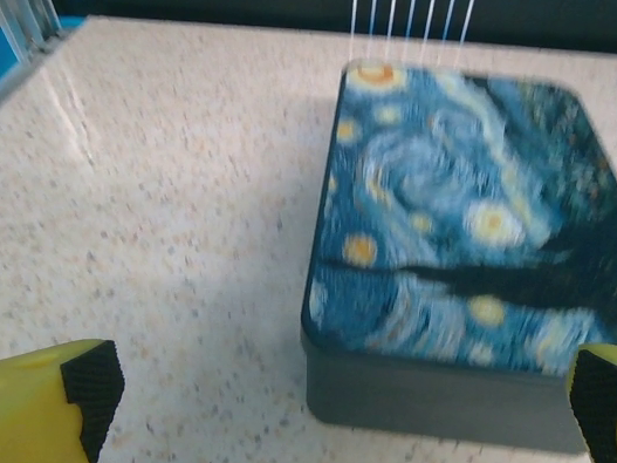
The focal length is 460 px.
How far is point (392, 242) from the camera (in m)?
0.172
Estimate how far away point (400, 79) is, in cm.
24.6
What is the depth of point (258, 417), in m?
0.193
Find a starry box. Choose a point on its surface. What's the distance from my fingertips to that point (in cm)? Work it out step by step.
Where the fingertips would meet: pixel (340, 366), depth ~ 9.3 cm
Starry box: pixel (479, 251), depth ~ 17.1 cm
Ahead = object depth - fingertip depth = 17.1 - 9.3 = 7.8 cm
Right of the fingertips ~ 5.3 cm
Down from the fingertips ~ -1.4 cm
Distance = sqrt(ahead**2 + right**2 + down**2) = sqrt(7.8**2 + 5.3**2 + (-1.4)**2) = 9.5 cm
